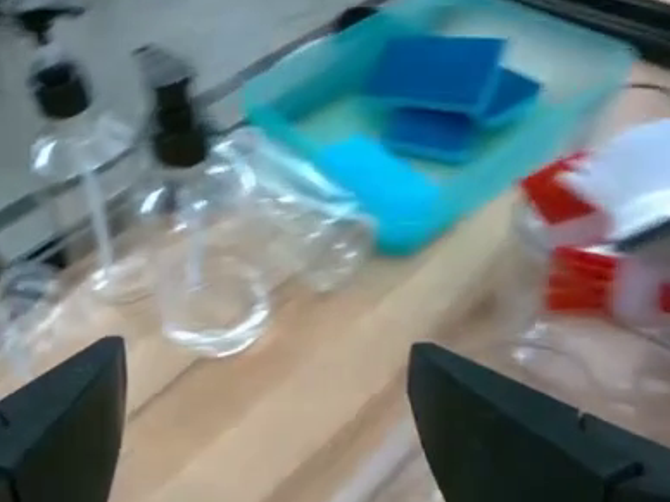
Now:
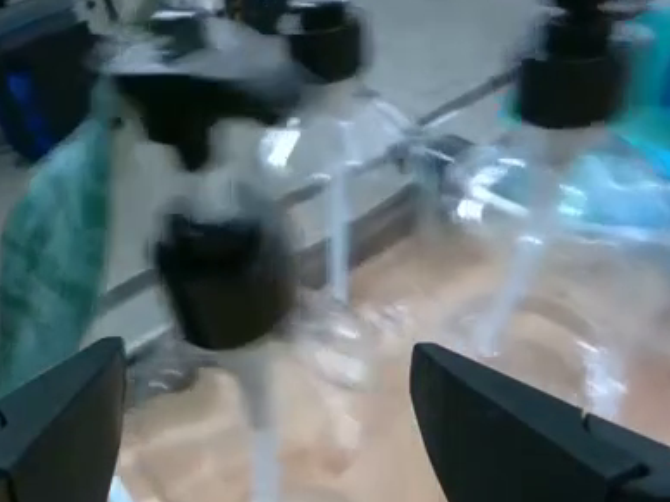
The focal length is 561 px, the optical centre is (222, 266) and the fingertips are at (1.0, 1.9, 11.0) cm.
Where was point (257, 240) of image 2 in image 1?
out of view
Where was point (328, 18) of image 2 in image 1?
[60, 77]
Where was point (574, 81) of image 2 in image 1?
[177, 148]
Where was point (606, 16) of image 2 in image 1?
[190, 108]
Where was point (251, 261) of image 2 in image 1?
out of view
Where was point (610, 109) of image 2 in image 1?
[202, 159]
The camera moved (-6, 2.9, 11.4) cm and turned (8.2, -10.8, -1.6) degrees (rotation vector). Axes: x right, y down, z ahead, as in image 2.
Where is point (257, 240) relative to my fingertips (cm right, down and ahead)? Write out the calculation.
Same point in image 1: out of view, so can't triangulate
Depth: about 12.2 cm
Right of the camera = (x - centre x) * depth / focal length = (257 - 222) * 12.2 / 561 = 0.8 cm
Down from the camera = (y - centre y) * depth / focal length = (240 - 266) * 12.2 / 561 = -0.6 cm
From the fingertips = (right, down, depth) - fingertips = (0.8, -0.6, 12.2) - (1.0, 1.9, 11.0) = (-0.2, -2.5, 1.2) cm
If I closed now, would that point be between the fingertips? no
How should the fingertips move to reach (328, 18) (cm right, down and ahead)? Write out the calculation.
Same point in image 1: (60, 77)
Lens distortion: small
With the camera's turn undone = (60, 77) rotated by (-8.2, 10.8, 1.6) degrees = (178, 165)
Disparity in x = 178 - 328 = -150 px
Pixels from centre = 178 - 222 = -44 px
Depth = (focal length * move right - pixels from centre * move ahead) / disparity = (561 * (-6) - (-44) * 11.4) / (-150) = (-3366 - (-501.6)) / (-150) = -2864.4 / (-150) = 19.1 cm
Right of the camera = (x - centre x) * depth / focal length = (328 - 222) * 19.1 / 561 = 3.6 cm
Down from the camera = (y - centre y) * depth / focal length = (18 - 266) * 19.1 / 561 = -8.4 cm
From the fingertips = (right, down, depth) - fingertips = (3.6, -8.4, 19.1) - (1.0, 1.9, 11.0) = (2.6, -10.3, 8.1) cm
If I closed now, would that point be between the fingertips? no
